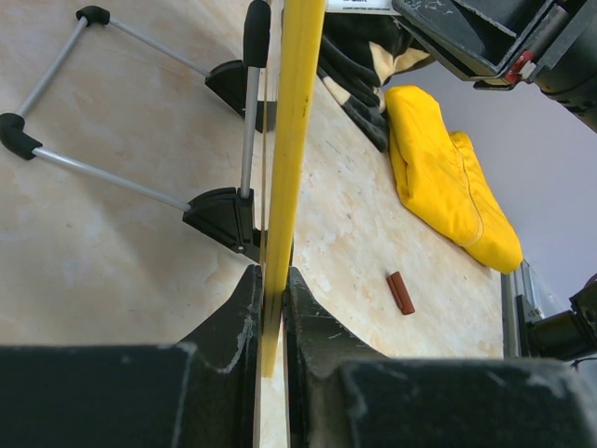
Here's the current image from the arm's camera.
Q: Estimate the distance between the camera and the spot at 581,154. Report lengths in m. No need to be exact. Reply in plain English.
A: Depth: 0.76 m.
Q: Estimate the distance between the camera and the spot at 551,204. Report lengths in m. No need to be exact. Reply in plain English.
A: Depth: 0.82 m.
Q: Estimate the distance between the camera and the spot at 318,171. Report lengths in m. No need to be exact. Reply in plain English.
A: Depth: 0.41 m.
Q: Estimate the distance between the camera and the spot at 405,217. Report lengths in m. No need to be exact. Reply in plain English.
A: Depth: 0.52 m.
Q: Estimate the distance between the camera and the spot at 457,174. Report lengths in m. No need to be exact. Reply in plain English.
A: Depth: 0.63 m.
